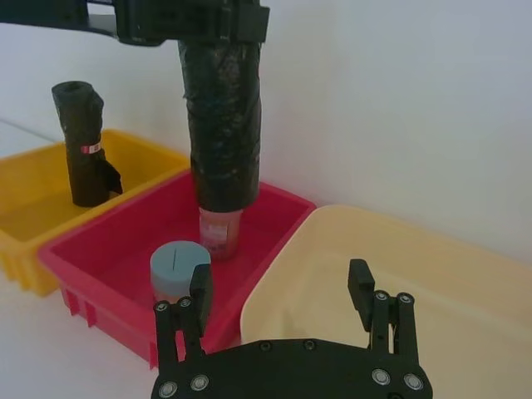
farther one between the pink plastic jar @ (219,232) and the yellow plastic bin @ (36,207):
The yellow plastic bin
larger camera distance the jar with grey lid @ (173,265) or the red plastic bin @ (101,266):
The red plastic bin
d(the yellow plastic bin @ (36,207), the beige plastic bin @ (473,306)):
57 cm
